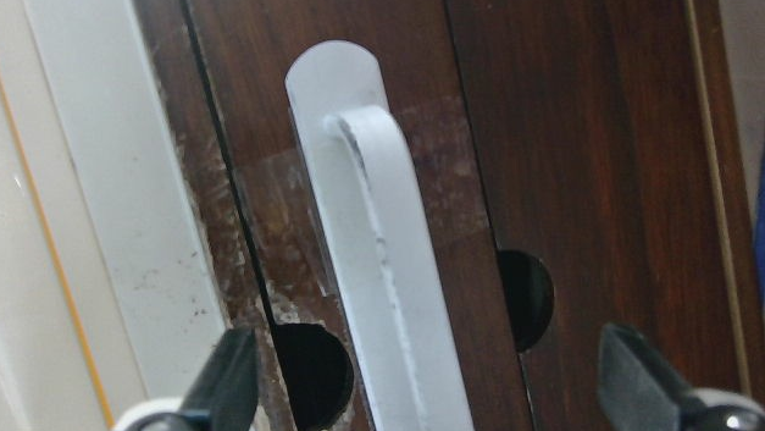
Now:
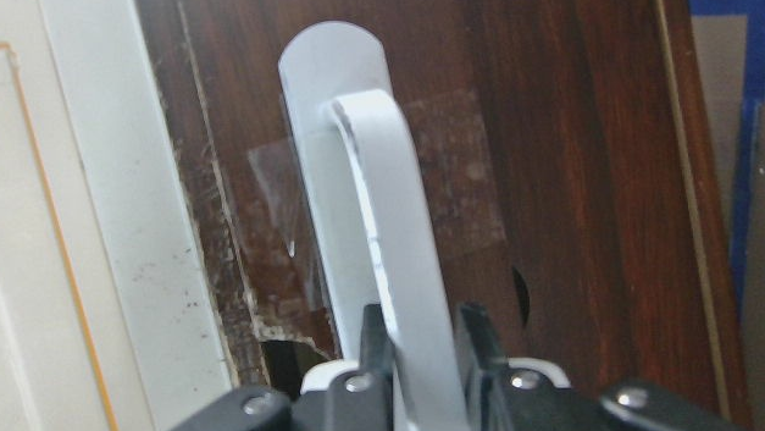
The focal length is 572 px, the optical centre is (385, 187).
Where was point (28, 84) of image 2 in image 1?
[8, 75]
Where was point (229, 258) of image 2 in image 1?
[240, 262]
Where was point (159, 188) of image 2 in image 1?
[160, 187]
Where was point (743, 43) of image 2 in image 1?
out of view
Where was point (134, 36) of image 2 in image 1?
[127, 18]
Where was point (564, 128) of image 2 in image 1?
[589, 112]
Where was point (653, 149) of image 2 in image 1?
[679, 132]
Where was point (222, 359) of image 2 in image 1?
hidden
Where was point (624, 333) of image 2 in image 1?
[649, 324]
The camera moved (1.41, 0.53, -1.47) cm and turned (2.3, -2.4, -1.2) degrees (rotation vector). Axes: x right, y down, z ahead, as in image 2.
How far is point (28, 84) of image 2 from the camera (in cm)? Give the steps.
In image 1: (8, 75)
Lens distortion: small
With the camera's turn undone = (8, 75) rotated by (-2.3, 2.4, 1.2) degrees = (46, 94)
Disparity in x = 46 - 28 = 18 px
Pixels from centre = 46 - 385 = -339 px
Depth = (focal length * move right - pixels from centre * move ahead) / disparity = (572 * 1.41 - (-339) * (-1.47)) / 18 = (806.52 - 498.33) / 18 = 308.19 / 18 = 17.1 cm
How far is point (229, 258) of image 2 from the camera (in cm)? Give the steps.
In image 1: (240, 262)
Lens distortion: small
With the camera's turn undone = (240, 262) rotated by (-2.3, 2.4, 1.2) degrees = (263, 282)
Disparity in x = 263 - 229 = 34 px
Pixels from centre = 263 - 385 = -122 px
Depth = (focal length * move right - pixels from centre * move ahead) / disparity = (572 * 1.41 - (-122) * (-1.47)) / 34 = (806.52 - 179.34) / 34 = 627.18 / 34 = 18.4 cm
